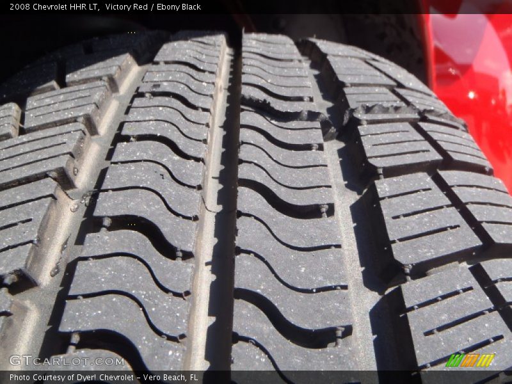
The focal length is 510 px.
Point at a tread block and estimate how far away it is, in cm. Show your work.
Position in the image: (123, 326)
Edge pixels: (66, 301), (182, 355)
Size in the image = sqrt((182 - 66)**2 + (355 - 301)**2) = 128 px
True size ~ 3.2 cm
Depth = focal length * true size / size in the image = 510 * 3.2 / 128 = 12.8 cm
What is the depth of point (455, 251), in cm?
15.4
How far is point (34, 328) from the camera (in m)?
0.135
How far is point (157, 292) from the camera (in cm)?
13.6
